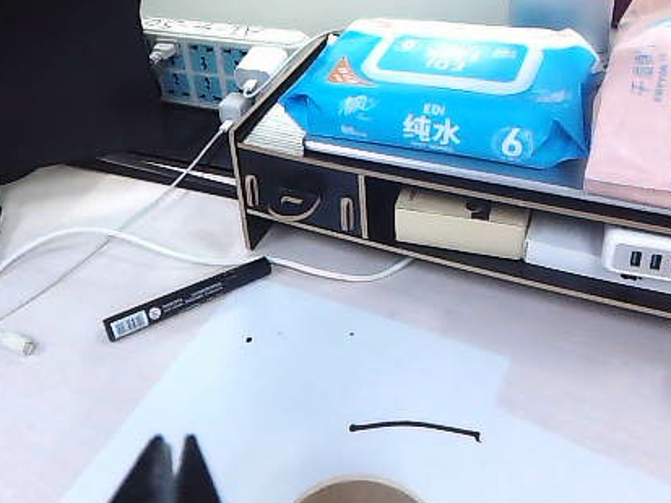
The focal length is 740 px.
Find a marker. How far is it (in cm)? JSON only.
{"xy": [150, 313], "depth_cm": 56.4}
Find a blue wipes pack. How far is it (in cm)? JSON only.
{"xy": [478, 91], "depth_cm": 48.7}
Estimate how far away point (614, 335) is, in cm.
51.1
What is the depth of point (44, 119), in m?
0.665
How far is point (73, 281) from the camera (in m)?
0.625
